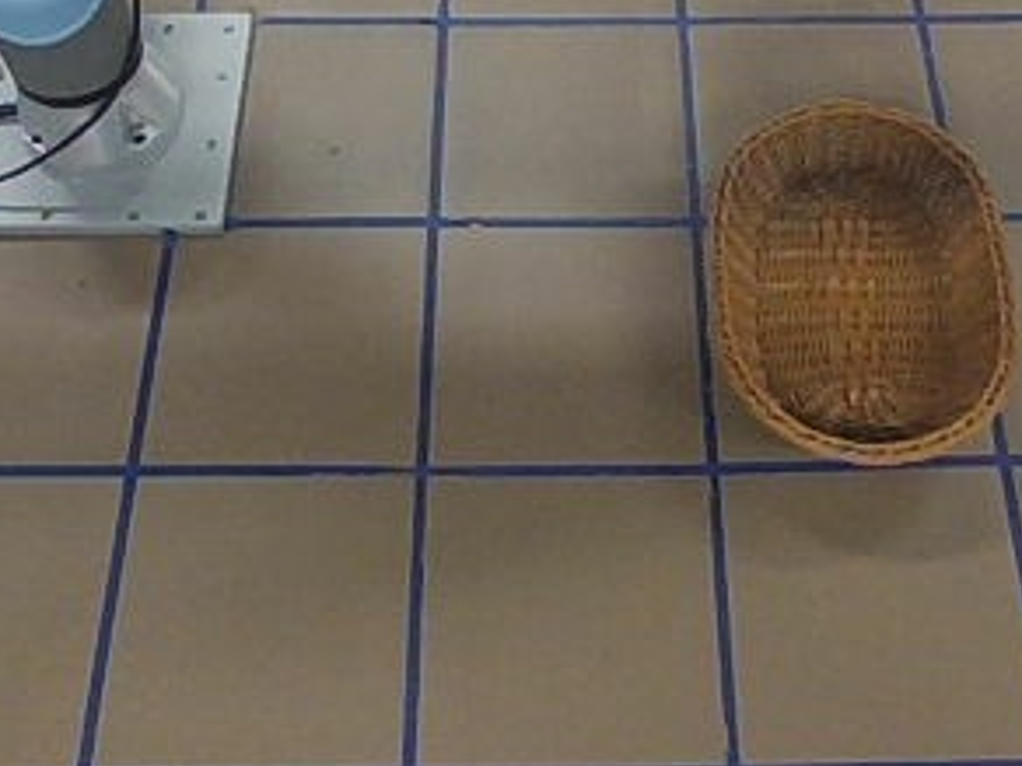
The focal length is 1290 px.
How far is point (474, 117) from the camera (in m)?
1.24
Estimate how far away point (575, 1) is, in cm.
130.6
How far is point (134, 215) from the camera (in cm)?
117.9
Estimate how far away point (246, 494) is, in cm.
105.4
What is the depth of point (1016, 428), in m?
1.07
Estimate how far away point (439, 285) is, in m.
1.15
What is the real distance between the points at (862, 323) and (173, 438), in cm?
59.1
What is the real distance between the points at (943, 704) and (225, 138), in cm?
79.4
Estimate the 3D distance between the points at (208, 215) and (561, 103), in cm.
34.9
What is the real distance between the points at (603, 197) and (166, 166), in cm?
40.6
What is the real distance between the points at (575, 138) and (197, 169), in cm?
35.3
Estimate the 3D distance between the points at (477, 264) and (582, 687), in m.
0.38
